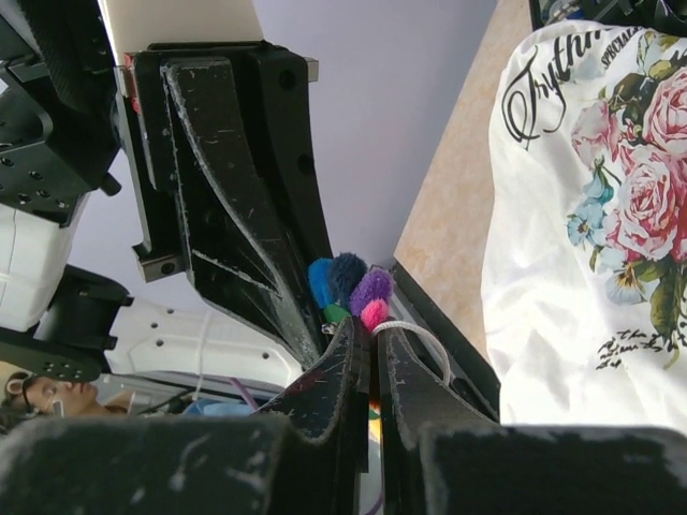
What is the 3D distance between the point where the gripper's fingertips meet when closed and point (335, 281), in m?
0.021

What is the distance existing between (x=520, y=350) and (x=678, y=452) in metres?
0.392

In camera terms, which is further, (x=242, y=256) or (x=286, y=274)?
(x=242, y=256)

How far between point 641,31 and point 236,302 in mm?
315

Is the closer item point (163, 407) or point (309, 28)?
point (309, 28)

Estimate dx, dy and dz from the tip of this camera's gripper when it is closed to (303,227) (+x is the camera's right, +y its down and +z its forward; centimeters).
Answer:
(-2.5, -3.3, 3.5)

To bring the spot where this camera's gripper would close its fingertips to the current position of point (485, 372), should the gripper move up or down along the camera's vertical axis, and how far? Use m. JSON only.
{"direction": "down", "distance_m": 0.096}

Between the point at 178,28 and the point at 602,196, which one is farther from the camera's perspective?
the point at 602,196

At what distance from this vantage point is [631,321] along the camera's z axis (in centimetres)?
28.7

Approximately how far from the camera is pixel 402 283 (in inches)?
27.66

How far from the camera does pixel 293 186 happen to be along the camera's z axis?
185 millimetres

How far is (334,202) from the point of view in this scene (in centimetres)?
78.4

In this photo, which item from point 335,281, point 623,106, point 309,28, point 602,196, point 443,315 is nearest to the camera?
point 335,281

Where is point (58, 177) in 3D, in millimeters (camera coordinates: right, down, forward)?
(-154, -44, 266)

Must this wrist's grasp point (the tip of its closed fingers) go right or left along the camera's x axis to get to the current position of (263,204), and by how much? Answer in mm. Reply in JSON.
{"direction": "left", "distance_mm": 39}

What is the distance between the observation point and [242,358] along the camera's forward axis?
1.597 feet

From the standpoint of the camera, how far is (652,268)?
0.284 metres

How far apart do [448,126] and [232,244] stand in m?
0.578

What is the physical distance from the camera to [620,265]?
0.308 m

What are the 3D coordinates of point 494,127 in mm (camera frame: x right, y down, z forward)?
(140, -121, 421)

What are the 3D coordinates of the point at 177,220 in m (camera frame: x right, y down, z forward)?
(-0.071, -0.016, 0.207)

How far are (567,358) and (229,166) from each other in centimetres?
30.3

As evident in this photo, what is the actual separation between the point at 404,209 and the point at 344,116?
0.620 ft

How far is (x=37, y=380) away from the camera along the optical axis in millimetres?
788

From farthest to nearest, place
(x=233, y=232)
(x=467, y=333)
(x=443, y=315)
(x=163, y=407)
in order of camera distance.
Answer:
(x=163, y=407) → (x=443, y=315) → (x=467, y=333) → (x=233, y=232)

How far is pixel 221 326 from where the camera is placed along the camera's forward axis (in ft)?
1.613

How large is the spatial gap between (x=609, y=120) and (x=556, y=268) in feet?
0.414
